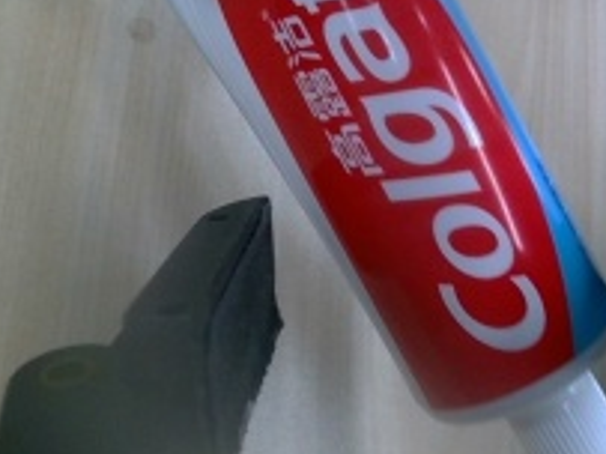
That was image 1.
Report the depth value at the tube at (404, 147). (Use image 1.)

approx. 89 millimeters

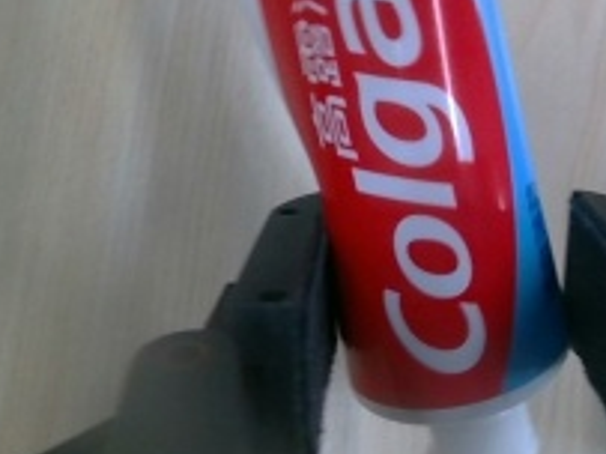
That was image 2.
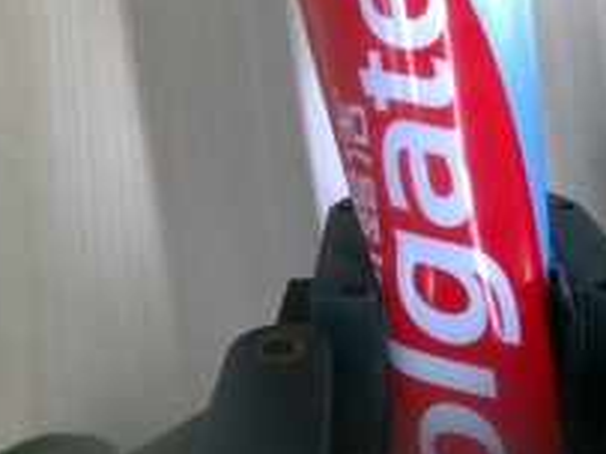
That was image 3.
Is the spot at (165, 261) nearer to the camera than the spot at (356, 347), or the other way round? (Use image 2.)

the spot at (356, 347)

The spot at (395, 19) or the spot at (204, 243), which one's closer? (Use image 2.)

the spot at (395, 19)

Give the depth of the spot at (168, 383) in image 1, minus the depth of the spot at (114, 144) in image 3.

-86 millimeters

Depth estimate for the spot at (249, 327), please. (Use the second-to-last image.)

approx. 70 millimeters

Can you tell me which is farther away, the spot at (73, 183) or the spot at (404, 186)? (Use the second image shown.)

the spot at (73, 183)

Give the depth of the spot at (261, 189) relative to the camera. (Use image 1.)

approx. 164 millimeters

